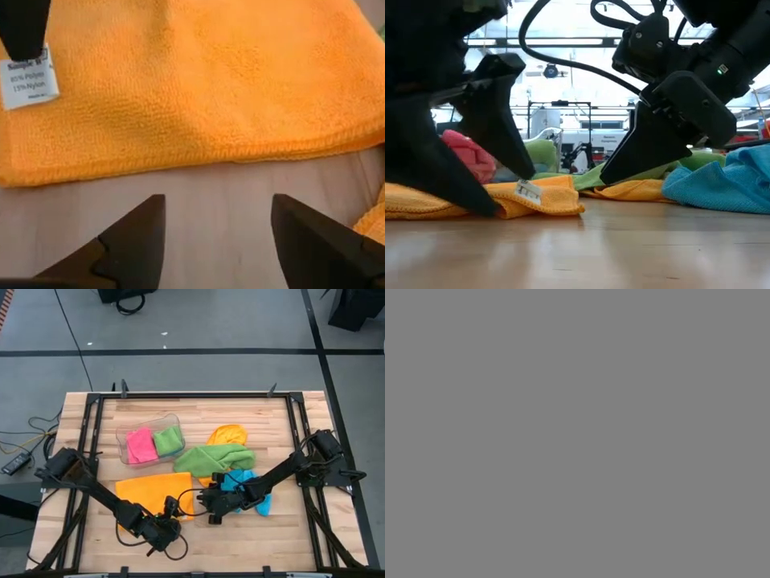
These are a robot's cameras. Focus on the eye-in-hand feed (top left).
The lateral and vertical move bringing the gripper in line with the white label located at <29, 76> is 7.9 centimeters left and 3.4 centimeters up.
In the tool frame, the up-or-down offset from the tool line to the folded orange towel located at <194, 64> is 3.7 centimeters up.
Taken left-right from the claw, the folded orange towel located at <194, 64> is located 0.9 centimeters left.
